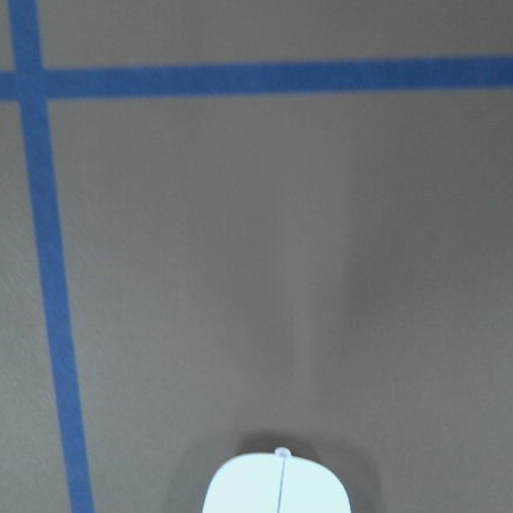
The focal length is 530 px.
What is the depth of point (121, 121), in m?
0.181
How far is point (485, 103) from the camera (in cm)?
17.0
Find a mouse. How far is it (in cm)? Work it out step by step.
Pixel: (276, 498)
Edges: (205, 497), (348, 497)
Apparent span = 348 - 205 = 143 px
Actual span ≈ 5.4 cm
Distance = focal length * actual span / apparent span = 530 * 5.4 / 143 = 20.0 cm
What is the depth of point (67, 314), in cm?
20.2
